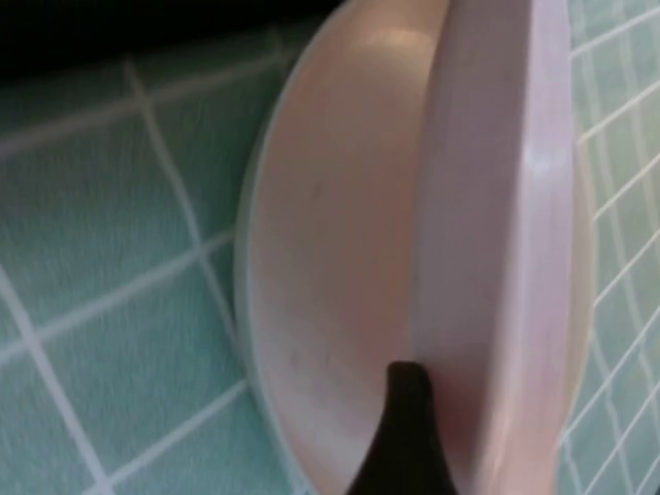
Prompt: If I'm looking through this camera, how far away is the surface at (598,395)? [inches] No need to be exact. Spell it out.
Response: Fourteen inches.

Prompt: If I'm looking through this camera, how far away is the surface at (165,50)? [inches] No need to be exact. Spell it out.
Response: Seven inches.

Prompt: If I'm looking through this camera, how far away is the surface at (423,21)? [inches] No need to be exact. Spell it out.
Response: Ten inches.

Prompt: If I'm looking through this camera, how far away is the surface at (362,190)? [inches] No need to be exact. Spell it out.
Response: Nine inches.

Prompt: If I'm looking through this camera, how far away is the surface at (134,310)? [inches] No need to be exact. Spell it out.
Response: Seven inches.

Prompt: If I'm looking through this camera, how far away is the surface at (369,341)? [inches] No need to be exact. Spell it out.
Response: Nine inches.

